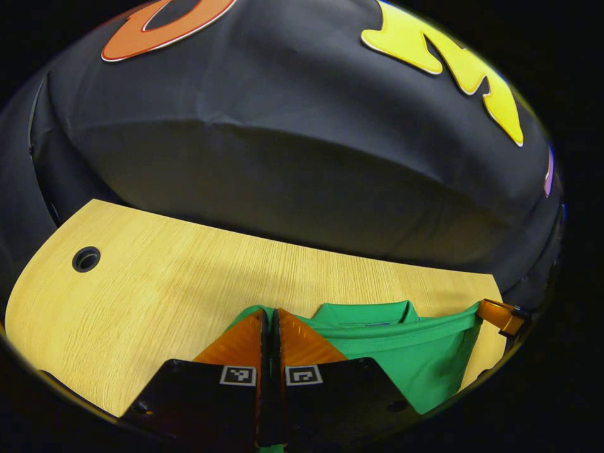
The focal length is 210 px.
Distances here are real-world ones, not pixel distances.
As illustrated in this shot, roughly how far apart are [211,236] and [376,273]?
26.6cm

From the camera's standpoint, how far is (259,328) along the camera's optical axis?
0.111 m

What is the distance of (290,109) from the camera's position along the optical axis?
18.2 centimetres

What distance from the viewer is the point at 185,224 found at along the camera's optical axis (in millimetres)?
281

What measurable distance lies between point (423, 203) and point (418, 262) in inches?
6.33

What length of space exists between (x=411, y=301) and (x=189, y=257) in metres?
0.337

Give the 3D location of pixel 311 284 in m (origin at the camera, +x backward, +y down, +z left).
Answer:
(-0.255, 0.086, -0.015)

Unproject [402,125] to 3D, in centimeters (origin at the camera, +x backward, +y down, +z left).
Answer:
(-17.9, -12.6, -11.8)

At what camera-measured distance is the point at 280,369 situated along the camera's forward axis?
2.85 inches

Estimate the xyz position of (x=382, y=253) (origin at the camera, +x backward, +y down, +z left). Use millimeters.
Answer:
(-322, 50, -138)

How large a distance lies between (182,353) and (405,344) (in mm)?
257

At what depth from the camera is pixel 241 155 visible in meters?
0.220

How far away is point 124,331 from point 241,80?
1.117ft

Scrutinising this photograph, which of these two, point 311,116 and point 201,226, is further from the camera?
point 201,226

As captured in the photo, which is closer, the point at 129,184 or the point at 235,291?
the point at 235,291

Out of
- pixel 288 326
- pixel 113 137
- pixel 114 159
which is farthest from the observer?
pixel 114 159

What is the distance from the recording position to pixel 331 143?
0.203 m

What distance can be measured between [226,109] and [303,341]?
0.257 metres

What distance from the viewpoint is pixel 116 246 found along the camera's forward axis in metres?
0.199

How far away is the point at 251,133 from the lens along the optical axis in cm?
20.1

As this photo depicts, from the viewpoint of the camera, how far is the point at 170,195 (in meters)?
0.262

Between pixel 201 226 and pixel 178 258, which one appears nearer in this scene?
pixel 178 258

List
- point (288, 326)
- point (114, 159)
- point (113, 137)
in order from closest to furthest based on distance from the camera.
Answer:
1. point (288, 326)
2. point (113, 137)
3. point (114, 159)
